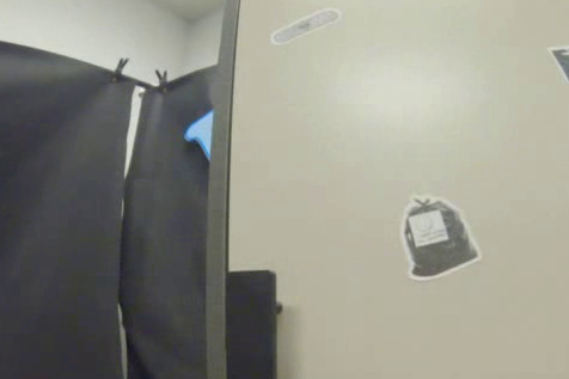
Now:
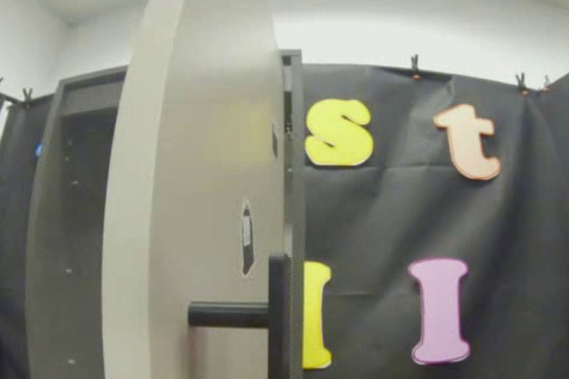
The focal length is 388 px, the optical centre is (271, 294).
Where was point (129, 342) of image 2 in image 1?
moved
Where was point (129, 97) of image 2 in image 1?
moved
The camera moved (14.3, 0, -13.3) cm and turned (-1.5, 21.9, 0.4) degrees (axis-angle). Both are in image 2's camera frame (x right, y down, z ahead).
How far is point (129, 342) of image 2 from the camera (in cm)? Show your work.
Same point in image 1: it moved, so can't triangulate
Estimated depth ≈ 10.9 cm
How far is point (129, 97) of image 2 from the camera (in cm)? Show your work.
Same point in image 1: it moved, so can't triangulate
Estimated depth ≈ 10.9 cm
